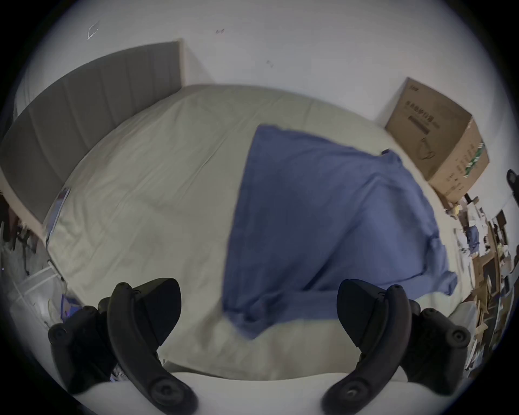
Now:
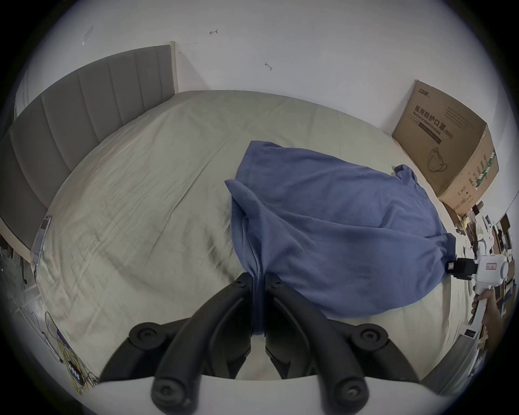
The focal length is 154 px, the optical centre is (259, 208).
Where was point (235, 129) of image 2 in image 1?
[244, 115]
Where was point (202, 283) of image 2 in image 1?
[228, 211]
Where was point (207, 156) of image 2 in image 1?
[224, 133]
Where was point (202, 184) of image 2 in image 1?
[224, 151]
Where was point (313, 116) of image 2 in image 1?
[310, 108]
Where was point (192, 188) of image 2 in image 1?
[216, 153]
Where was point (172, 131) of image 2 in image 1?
[190, 116]
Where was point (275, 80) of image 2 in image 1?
[276, 76]
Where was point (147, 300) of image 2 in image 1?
[180, 228]
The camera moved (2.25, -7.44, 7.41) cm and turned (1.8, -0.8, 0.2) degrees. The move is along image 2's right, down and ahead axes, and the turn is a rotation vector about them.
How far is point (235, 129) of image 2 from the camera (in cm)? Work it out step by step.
Match in image 1: (244, 115)
Lens distortion: too large to triangulate
Depth by eye ≈ 37.8 cm
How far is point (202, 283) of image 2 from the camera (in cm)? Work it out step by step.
Match in image 1: (228, 211)
Lens distortion: too large to triangulate
Depth by eye ≈ 15.6 cm
